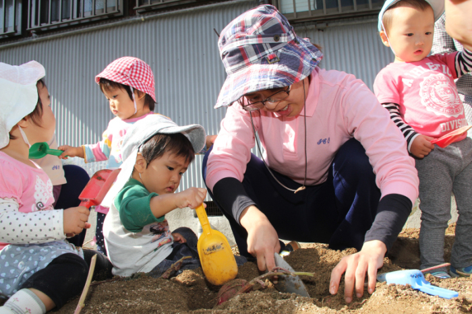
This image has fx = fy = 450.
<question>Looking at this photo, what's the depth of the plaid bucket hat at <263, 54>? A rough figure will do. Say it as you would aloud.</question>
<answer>one hundred sixteen centimetres</answer>
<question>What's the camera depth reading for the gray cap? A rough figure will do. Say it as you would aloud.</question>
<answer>one hundred forty-two centimetres</answer>
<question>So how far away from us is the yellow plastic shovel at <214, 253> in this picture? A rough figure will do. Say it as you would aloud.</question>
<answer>one hundred fifteen centimetres</answer>
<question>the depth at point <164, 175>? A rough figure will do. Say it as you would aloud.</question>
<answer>one hundred thirty-seven centimetres</answer>
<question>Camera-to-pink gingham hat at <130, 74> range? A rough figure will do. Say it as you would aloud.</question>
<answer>one hundred ninety-two centimetres</answer>
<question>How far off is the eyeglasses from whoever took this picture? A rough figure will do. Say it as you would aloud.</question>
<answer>one hundred eighteen centimetres</answer>
